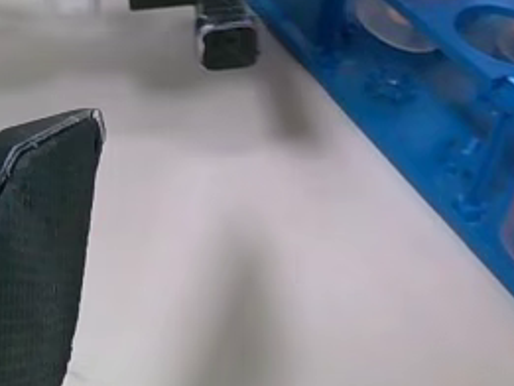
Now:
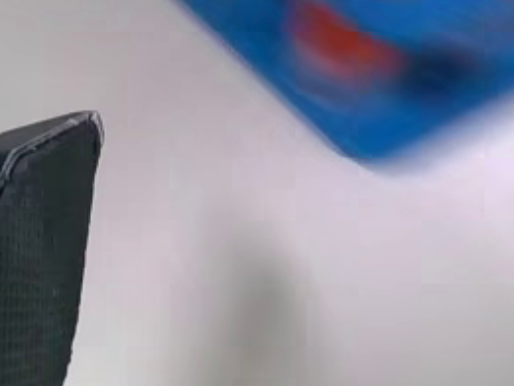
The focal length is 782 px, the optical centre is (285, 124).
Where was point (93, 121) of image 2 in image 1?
on the gripper
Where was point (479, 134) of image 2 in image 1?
out of view
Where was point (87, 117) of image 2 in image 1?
on the gripper
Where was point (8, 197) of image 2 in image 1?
on the gripper
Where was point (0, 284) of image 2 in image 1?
on the gripper
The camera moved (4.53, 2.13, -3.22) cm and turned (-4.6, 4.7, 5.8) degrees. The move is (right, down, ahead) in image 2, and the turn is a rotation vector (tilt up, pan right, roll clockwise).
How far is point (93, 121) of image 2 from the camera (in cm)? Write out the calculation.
Same point in image 1: it moves with the camera, so can't triangulate
Depth by eye ≈ 10.4 cm
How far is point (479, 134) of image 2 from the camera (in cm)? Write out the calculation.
Same point in image 1: out of view, so can't triangulate
Depth by eye ≈ 22.3 cm
